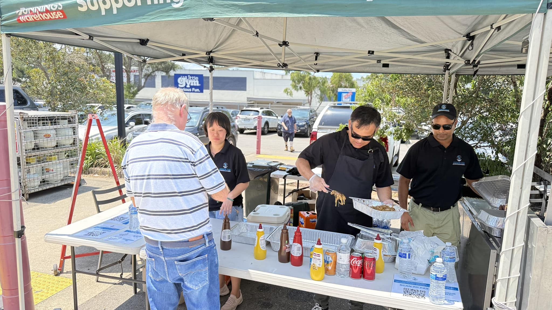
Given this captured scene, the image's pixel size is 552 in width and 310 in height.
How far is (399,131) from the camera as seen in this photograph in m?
7.61

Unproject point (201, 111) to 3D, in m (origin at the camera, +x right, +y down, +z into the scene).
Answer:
(-2.50, -1.47, 11.91)

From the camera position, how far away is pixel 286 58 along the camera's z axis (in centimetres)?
514

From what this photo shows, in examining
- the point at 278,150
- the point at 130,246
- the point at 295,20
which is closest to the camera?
the point at 130,246

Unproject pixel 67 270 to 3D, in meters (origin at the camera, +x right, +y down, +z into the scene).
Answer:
(-2.49, 1.38, 4.24)

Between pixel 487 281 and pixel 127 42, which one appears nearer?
pixel 487 281

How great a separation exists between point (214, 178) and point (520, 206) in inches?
68.1

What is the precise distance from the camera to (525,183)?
1.94 metres

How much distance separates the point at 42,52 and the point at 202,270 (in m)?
10.1

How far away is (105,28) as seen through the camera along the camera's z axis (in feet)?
11.9

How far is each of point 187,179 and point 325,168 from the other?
1516mm

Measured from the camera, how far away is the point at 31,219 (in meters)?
5.83

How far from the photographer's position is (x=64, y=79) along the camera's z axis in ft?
31.6

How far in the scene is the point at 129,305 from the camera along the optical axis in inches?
140

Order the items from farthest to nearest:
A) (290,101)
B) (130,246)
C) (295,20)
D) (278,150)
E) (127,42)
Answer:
(290,101) > (278,150) > (127,42) > (295,20) > (130,246)

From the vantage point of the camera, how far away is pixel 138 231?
3111 mm

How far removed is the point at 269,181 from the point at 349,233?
2.51 m

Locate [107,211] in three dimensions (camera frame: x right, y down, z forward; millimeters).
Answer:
(-1740, 581, 3676)

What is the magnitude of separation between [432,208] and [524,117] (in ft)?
5.09

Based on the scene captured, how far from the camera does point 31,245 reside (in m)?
4.89

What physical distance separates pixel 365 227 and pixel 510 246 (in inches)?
41.4

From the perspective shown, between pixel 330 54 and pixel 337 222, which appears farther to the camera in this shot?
pixel 330 54
